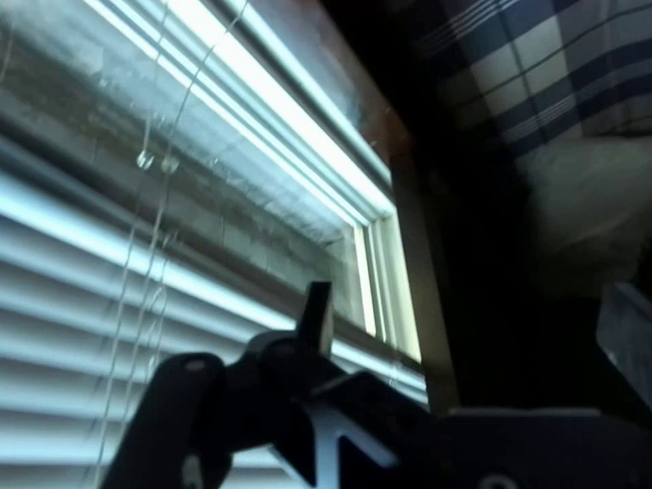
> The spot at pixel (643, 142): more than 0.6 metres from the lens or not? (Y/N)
Y
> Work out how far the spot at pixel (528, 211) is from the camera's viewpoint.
1.234 metres
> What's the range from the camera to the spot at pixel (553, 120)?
1.016 metres
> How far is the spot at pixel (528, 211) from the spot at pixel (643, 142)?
0.299 metres
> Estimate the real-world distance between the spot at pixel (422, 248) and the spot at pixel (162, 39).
0.405 metres
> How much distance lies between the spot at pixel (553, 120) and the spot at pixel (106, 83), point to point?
0.840 metres
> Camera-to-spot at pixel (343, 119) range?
0.686 metres
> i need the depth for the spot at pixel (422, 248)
0.668 metres
